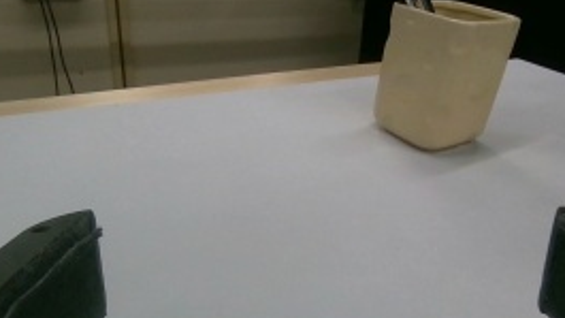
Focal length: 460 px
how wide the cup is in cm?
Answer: 9.4 centimeters
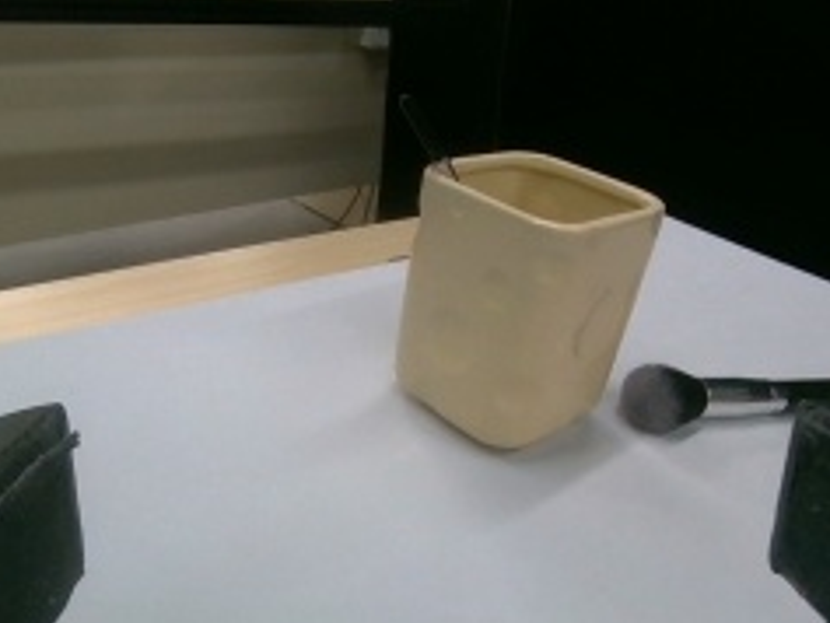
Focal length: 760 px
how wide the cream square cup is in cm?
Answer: 9.6 centimeters
